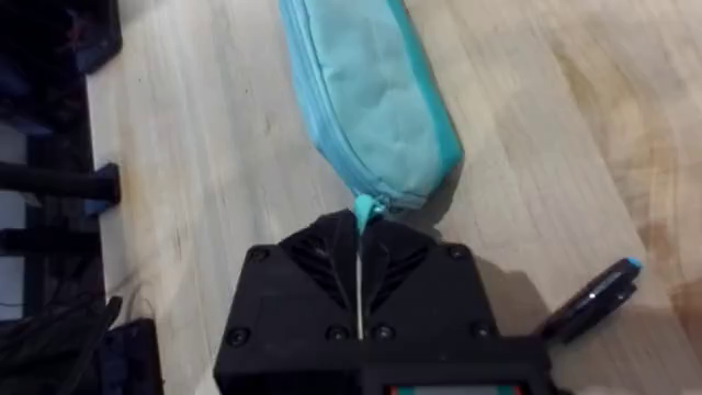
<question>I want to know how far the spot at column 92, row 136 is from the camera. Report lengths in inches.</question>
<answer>Its depth is about 17.5 in.</answer>
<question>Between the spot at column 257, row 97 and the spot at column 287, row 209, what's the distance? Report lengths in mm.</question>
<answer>Around 106 mm, point to point.</answer>
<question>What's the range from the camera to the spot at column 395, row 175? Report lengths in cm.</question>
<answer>Approximately 21.8 cm.</answer>
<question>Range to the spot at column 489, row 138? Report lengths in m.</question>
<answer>Roughly 0.253 m.</answer>
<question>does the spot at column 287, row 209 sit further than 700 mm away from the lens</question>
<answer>No</answer>
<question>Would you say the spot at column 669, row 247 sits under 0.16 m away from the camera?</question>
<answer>No</answer>
